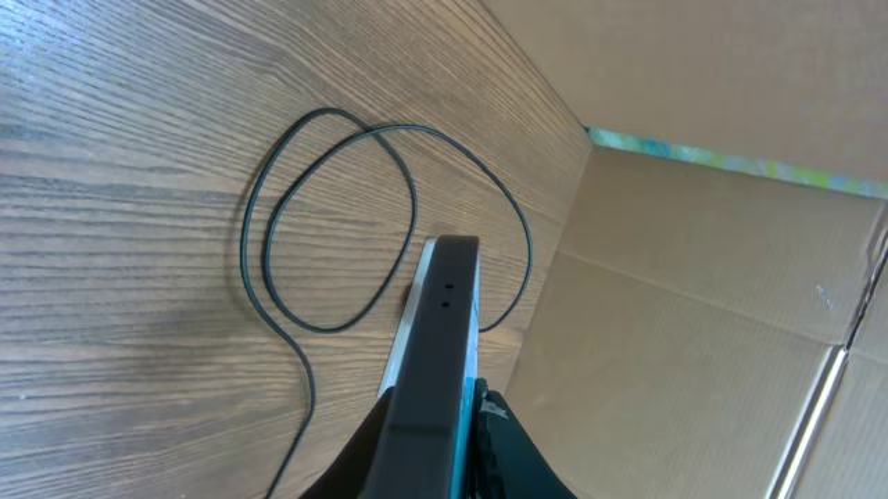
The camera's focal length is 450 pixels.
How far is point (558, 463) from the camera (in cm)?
81.7
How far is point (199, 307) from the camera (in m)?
0.330
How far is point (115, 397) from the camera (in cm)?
30.2
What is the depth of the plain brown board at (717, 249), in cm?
71.9
